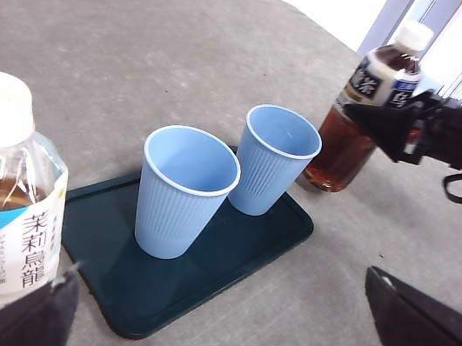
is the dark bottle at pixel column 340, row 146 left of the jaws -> no
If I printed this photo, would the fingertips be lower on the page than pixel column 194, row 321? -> No.
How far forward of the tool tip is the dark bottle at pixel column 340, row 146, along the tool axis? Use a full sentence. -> To be level with the dark bottle at pixel column 340, row 146, the gripper must still advance 14 inches.
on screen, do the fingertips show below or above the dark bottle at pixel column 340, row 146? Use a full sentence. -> In the frame, the fingertips are below the dark bottle at pixel column 340, row 146.
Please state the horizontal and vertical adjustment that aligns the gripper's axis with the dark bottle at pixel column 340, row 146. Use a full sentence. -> The sideways and vertical offset from the gripper's axis to the dark bottle at pixel column 340, row 146 is 5 inches right and 2 inches down.
